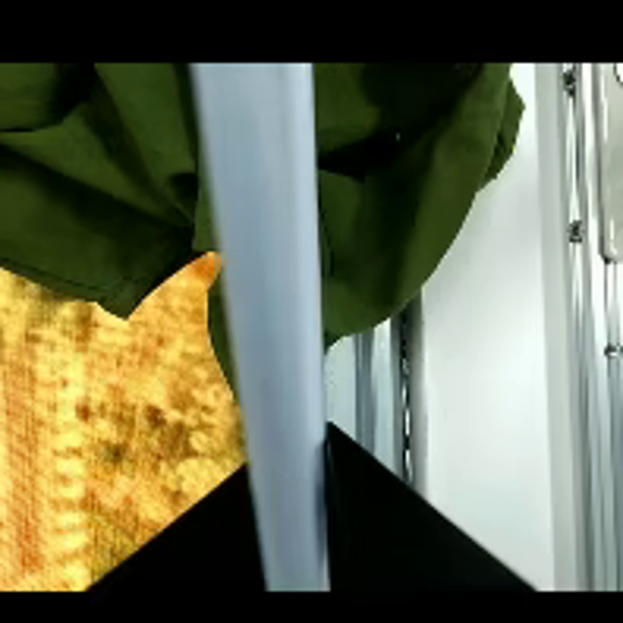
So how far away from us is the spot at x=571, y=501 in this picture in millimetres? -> Roughly 341 millimeters from the viewpoint.
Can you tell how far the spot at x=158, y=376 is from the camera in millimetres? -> Its depth is about 306 millimeters.
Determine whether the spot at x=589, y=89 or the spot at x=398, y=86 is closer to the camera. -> Looks like the spot at x=398, y=86.
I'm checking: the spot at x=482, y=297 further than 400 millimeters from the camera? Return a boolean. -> False
